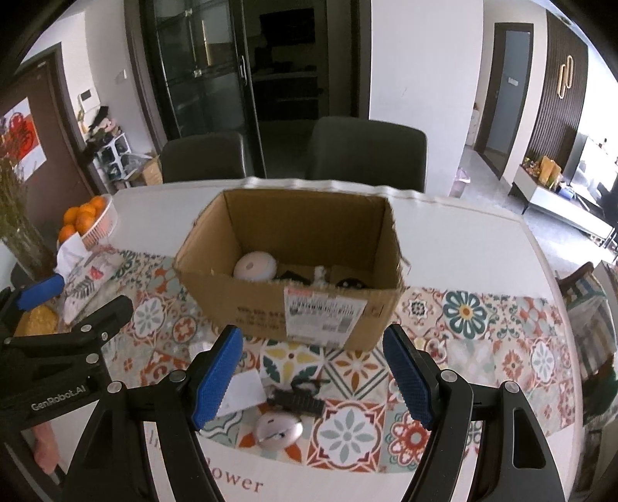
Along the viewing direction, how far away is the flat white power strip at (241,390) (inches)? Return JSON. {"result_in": 10.6}
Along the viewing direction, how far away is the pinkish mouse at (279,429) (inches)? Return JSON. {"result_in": 8.9}
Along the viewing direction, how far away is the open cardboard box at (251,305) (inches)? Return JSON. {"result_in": 9.5}
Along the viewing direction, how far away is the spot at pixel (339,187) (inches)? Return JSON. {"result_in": 22.2}
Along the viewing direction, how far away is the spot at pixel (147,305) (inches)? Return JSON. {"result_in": 14.6}
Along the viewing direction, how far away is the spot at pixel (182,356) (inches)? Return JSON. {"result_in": 12.3}
